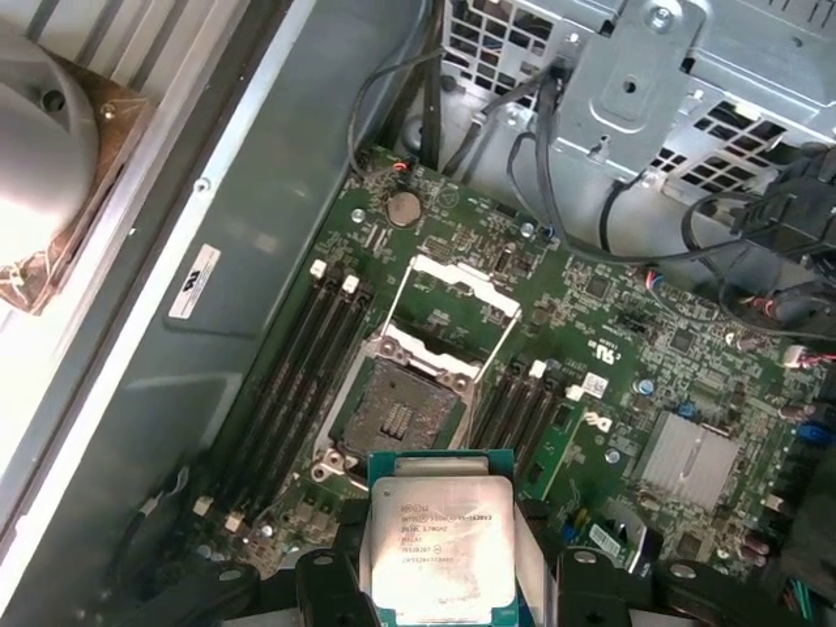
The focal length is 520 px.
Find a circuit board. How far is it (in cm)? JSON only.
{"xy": [598, 365], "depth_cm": 30.2}
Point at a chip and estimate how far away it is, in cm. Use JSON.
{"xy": [683, 338], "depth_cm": 30.2}
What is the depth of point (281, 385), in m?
0.301
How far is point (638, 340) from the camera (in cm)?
30.3
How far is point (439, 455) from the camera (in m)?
0.166
